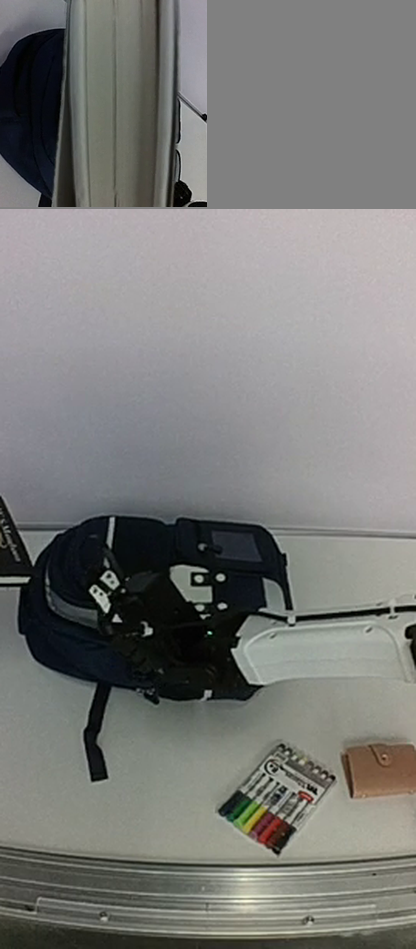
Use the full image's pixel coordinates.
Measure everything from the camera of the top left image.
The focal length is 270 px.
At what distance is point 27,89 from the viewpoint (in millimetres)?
388

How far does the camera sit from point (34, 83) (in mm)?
389

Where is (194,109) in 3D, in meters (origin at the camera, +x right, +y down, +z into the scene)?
(0.376, 0.031, 1.096)

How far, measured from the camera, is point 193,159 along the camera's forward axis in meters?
0.929

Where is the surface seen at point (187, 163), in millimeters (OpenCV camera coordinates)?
(280, 206, 887)

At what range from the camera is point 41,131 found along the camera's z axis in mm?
380

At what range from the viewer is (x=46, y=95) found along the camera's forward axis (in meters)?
0.387

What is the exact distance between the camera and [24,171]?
1.340ft

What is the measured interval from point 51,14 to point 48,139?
317mm

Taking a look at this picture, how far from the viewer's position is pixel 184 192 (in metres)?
0.314

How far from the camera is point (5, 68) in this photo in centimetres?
41.0

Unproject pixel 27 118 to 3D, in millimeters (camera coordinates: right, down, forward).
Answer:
(-109, 23, 381)

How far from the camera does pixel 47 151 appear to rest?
0.381 metres
